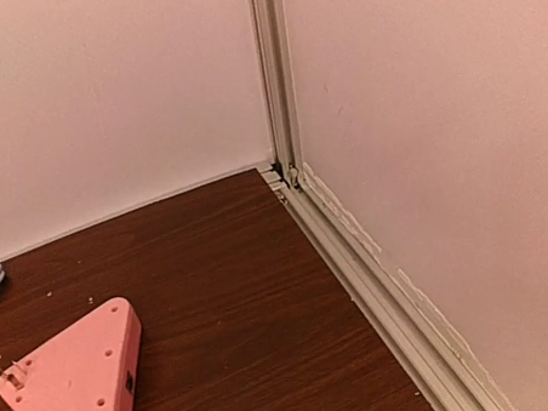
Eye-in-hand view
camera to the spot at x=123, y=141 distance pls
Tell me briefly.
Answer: Somewhere near 467mm.
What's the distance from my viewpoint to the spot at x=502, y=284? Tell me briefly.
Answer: I'd say 224mm.
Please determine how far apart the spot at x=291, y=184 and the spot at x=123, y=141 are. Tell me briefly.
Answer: Roughly 217mm in a straight line.
